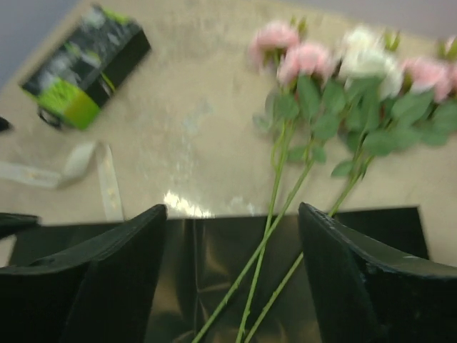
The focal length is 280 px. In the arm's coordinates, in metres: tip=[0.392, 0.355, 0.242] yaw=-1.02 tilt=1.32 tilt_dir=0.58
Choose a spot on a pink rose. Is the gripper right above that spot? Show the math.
Pink rose: at (308, 58)
Going straight down, the gripper lands at: (254, 261)
Offset right in the image ≈ 0.082 m
Offset up in the image ≈ 0.241 m
Image right, in the arm's axes = (cos(yaw), sin(yaw)) = (cos(-1.02), sin(-1.02)) = (0.523, -0.852)
Image up, in the arm's axes = (-sin(yaw), cos(yaw)) = (0.852, 0.523)
Move = offset right × image right + offset up × image up = 0.082 × (0.523, -0.852) + 0.241 × (0.852, 0.523) = (0.248, 0.056) m
New position = tip + move = (0.392, 0.355) + (0.248, 0.056) = (0.640, 0.411) m
Distance to move = √(0.248² + 0.056²) = 0.254 m
Lined up (within 0.02 m)? 0.254 ≥ 0.02, so no
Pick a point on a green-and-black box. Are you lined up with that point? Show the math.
Green-and-black box: at (80, 75)
Going straight down, the gripper lands at: (254, 261)
Offset right in the image ≈ -0.240 m
Offset up in the image ≈ 0.257 m
Image right, in the arm's axes = (cos(yaw), sin(yaw)) = (cos(-1.02), sin(-1.02)) = (0.523, -0.852)
Image up, in the arm's axes = (-sin(yaw), cos(yaw)) = (0.852, 0.523)
Move = offset right × image right + offset up × image up = -0.240 × (0.523, -0.852) + 0.257 × (0.852, 0.523) = (0.093, 0.339) m
New position = tip + move = (0.392, 0.355) + (0.093, 0.339) = (0.485, 0.694) m
Distance to move = √(0.093² + 0.339²) = 0.352 m
Lined up (within 0.02 m)? 0.352 ≥ 0.02, so no
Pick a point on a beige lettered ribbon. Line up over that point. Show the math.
Beige lettered ribbon: at (27, 175)
Going straight down, the gripper lands at: (254, 261)
Offset right in the image ≈ -0.337 m
Offset up in the image ≈ 0.131 m
Image right, in the arm's axes = (cos(yaw), sin(yaw)) = (cos(-1.02), sin(-1.02)) = (0.523, -0.852)
Image up, in the arm's axes = (-sin(yaw), cos(yaw)) = (0.852, 0.523)
Move = offset right × image right + offset up × image up = -0.337 × (0.523, -0.852) + 0.131 × (0.852, 0.523) = (-0.065, 0.356) m
New position = tip + move = (0.392, 0.355) + (-0.065, 0.356) = (0.327, 0.711) m
Distance to move = √((-0.065)² + 0.356²) = 0.362 m
Lined up already (within 0.02 m)? 0.362 ≥ 0.02, so no
